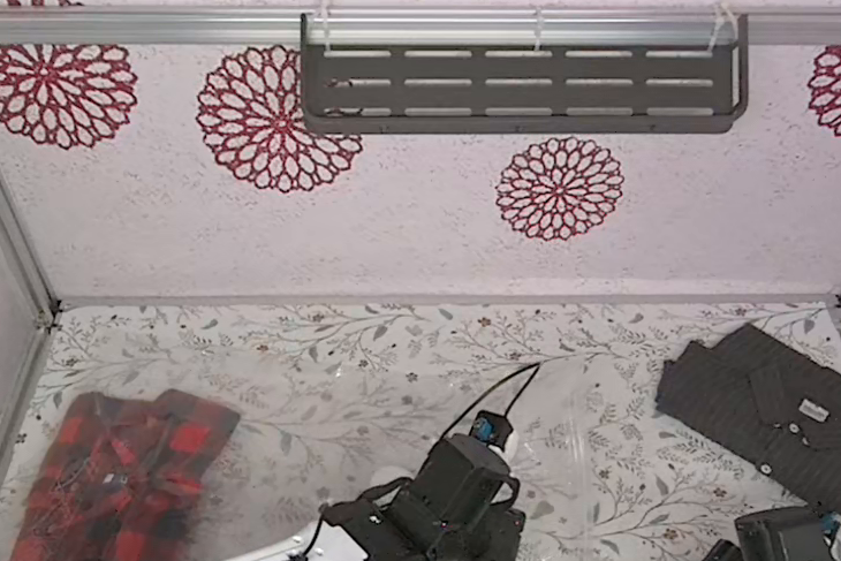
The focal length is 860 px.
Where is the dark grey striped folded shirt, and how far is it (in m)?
(775, 407), 1.093 m
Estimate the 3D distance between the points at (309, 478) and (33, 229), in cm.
52.4
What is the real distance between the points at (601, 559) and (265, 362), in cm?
51.6
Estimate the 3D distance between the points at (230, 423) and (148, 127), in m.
0.38
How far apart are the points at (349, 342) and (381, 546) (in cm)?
60.2
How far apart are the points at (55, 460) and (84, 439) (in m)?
0.04
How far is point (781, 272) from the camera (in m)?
1.26
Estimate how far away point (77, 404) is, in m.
1.12
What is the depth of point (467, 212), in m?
1.18
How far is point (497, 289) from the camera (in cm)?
127.2
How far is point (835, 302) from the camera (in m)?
1.27
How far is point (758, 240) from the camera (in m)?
1.21
